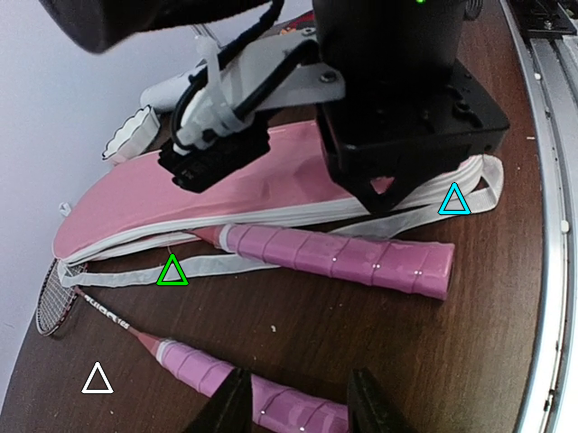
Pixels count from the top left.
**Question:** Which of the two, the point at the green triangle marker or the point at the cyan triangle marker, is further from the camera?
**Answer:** point at the green triangle marker

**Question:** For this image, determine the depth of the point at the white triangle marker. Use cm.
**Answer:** 24.8

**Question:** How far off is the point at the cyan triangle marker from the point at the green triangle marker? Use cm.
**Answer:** 24.8

